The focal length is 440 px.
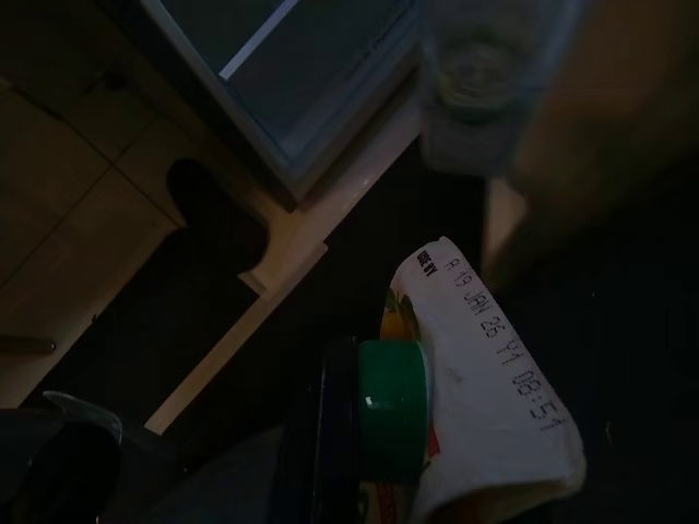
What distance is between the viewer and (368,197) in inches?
26.81

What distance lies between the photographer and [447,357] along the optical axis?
0.256 ft

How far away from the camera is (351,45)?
0.570 metres

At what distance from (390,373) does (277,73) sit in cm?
47.9

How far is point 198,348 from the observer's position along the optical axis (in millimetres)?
675

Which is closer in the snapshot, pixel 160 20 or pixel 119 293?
pixel 160 20

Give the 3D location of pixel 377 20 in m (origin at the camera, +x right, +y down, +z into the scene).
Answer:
(0.036, -0.311, 0.580)

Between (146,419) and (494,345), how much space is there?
0.716 metres

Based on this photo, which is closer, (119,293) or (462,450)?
(462,450)

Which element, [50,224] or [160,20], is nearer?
[160,20]

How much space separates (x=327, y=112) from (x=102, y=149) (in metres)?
0.418

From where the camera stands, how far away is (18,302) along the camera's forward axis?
734 millimetres

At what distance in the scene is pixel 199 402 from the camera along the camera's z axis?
660 millimetres

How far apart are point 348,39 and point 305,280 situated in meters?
0.335

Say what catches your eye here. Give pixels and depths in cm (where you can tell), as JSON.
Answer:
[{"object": "blurred clear bottle", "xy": [481, 88]}, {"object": "white carton", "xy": [486, 382], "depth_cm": 7.1}, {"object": "grey-blue framed panel", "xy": [296, 66]}, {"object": "pale ledge running diagonally", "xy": [296, 263], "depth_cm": 67.7}, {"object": "green screw cap", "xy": [392, 407], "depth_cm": 7.6}]

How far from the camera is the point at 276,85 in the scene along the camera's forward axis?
1.662 feet

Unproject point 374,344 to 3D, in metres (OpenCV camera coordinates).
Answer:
(0.005, 0.017, 0.088)

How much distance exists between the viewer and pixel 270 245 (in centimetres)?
68.9
